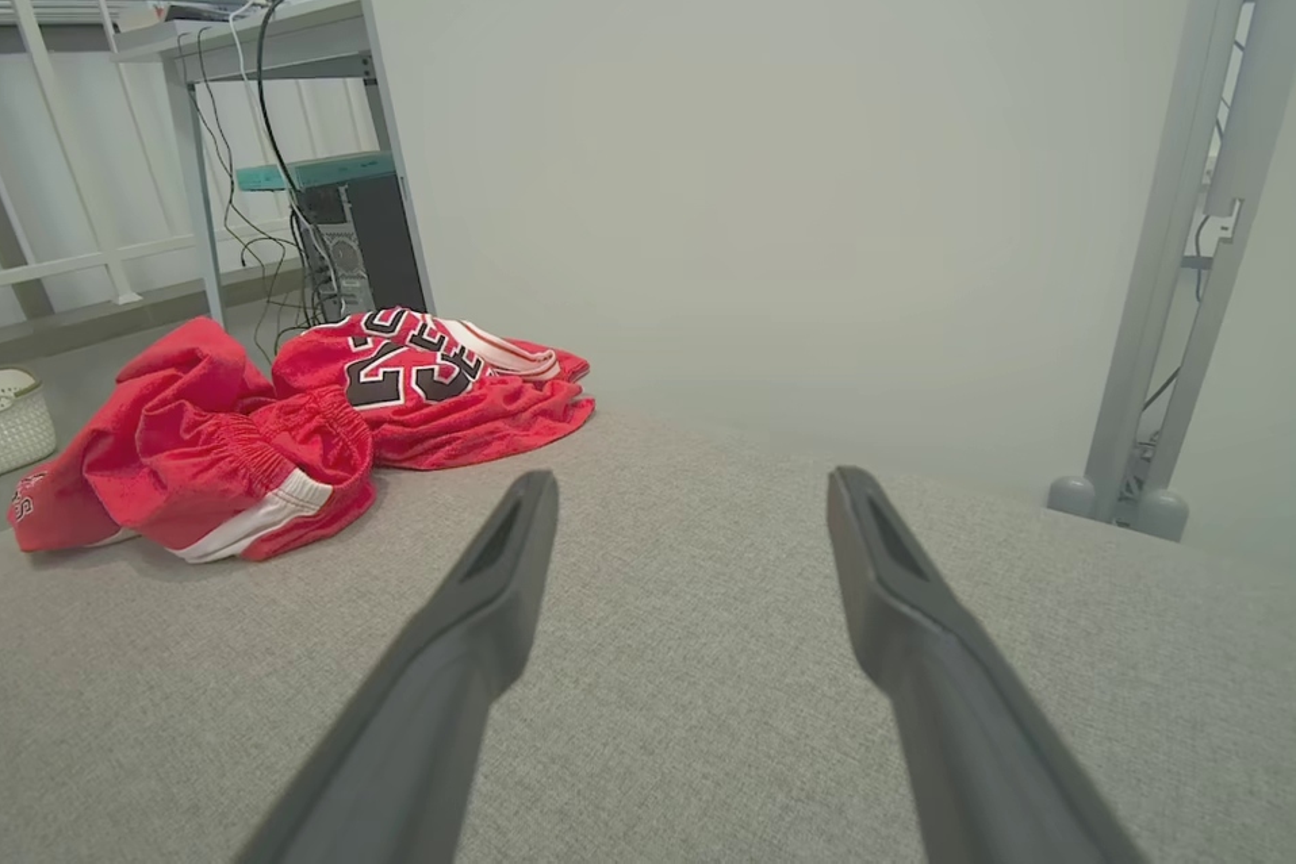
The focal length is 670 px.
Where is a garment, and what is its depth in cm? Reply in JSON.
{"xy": [463, 395], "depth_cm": 44.8}
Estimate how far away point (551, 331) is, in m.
0.948
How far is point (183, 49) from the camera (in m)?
1.178
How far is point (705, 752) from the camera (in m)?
0.231
